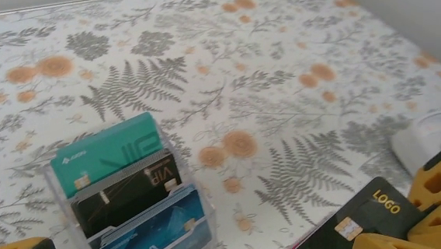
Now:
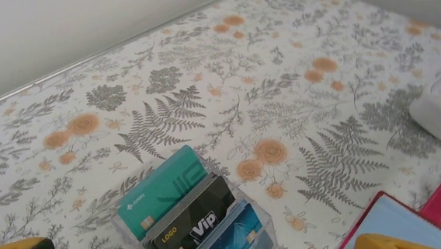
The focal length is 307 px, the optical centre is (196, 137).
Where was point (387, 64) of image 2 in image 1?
[384, 89]
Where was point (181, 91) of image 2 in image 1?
[167, 59]
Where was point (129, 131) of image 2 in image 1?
[100, 86]
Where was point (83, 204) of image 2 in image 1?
[28, 147]
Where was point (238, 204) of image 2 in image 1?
[184, 188]
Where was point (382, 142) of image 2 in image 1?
[355, 164]
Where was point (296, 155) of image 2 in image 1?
[265, 155]
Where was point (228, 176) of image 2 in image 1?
[188, 158]
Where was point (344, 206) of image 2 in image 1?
[297, 218]
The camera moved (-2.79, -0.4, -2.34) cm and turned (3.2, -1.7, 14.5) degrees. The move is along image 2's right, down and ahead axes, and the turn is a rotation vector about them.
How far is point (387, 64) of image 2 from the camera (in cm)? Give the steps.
In image 1: (384, 89)
Lens distortion: small
Without the rotation = (384, 89) rotated by (-3.2, 1.7, -14.5) degrees = (378, 59)
Parallax in x = 378 - 387 = -9 px, too small to triangulate
Depth ≈ 50.0 cm
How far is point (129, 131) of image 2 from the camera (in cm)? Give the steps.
In image 1: (100, 86)
Lens distortion: small
Without the rotation = (100, 86) rotated by (-3.2, 1.7, -14.5) degrees = (103, 128)
Parallax in x = 103 - 129 = -26 px
Pixels from centre = 103 - 196 = -93 px
Depth = (focal length * move right - pixels from centre * move ahead) / parallax = (307 * (-2.79) - (-93) * (-2.34)) / (-26) = (-856.53 - 217.62) / (-26) = -1074.15 / (-26) = 41.3 cm
